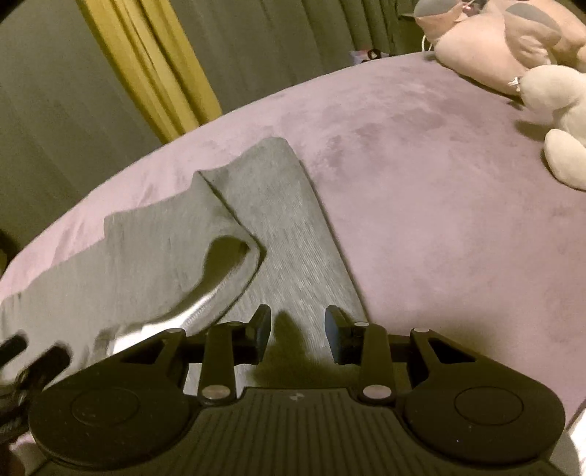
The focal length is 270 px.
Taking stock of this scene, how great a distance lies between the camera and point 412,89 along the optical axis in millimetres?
355

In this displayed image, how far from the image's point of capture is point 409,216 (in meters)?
0.23

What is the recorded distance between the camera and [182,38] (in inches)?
30.49

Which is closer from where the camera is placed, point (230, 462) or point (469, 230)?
point (230, 462)

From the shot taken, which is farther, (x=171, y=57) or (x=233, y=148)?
(x=171, y=57)

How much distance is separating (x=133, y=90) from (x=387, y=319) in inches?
49.21

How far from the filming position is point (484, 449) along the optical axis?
0.03 metres

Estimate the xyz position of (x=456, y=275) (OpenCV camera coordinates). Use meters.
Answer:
(0.122, 0.017, 0.188)

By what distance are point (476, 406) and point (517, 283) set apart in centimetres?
17.7

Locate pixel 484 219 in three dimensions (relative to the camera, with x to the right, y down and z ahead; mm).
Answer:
(166, -30, 204)

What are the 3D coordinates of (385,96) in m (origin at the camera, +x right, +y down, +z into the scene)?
(0.134, -0.243, 0.360)

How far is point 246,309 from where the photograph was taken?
0.603 feet

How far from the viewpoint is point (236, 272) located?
0.705 feet

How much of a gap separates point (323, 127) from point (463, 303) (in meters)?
0.28

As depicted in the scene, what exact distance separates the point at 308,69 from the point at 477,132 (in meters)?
1.04

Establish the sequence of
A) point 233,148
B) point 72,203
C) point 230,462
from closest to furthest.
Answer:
point 230,462 → point 233,148 → point 72,203

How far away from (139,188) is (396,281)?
427 mm

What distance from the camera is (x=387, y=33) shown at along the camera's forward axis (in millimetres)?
974

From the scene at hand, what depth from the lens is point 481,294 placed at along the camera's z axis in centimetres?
17.3

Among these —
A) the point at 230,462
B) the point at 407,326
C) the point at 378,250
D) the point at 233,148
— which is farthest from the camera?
the point at 233,148

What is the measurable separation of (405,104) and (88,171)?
4.442 ft

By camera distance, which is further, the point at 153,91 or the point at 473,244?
the point at 153,91

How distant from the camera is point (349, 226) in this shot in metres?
0.24
